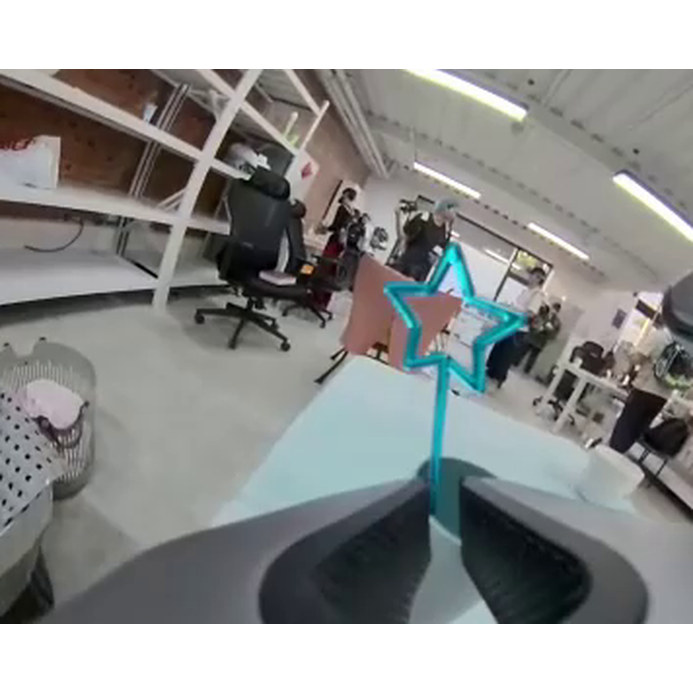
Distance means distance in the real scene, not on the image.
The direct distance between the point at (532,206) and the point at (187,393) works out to 15 ft.
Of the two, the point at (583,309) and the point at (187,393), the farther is the point at (583,309).
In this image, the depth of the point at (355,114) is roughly 11 ft.
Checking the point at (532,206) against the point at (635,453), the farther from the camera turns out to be the point at (532,206).
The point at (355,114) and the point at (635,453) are 19 ft apart.
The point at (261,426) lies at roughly 5 ft from the camera.
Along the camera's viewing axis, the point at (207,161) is 6 ft out.
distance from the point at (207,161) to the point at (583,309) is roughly 17 ft
